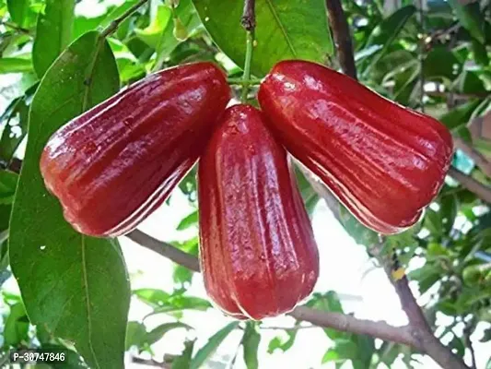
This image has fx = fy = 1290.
- camera distance: the tree branch seen at (300, 310) less than the fruit stem seen at (247, 65)?
- No.
- Is the point at (107, 86) set back farther from the camera than the red fruit seen at (251, 221)?
- Yes.
- Find the depth of the point at (329, 142). Give it in cm.
- Roughly 47.7 centimetres.
- Compute the depth of the point at (290, 72) in camera coordinates. Give it in cm.
- Roughly 48.9 centimetres.
- Estimate the camera's range to the point at (347, 167). Give it in cm.
- Roughly 47.5 centimetres.
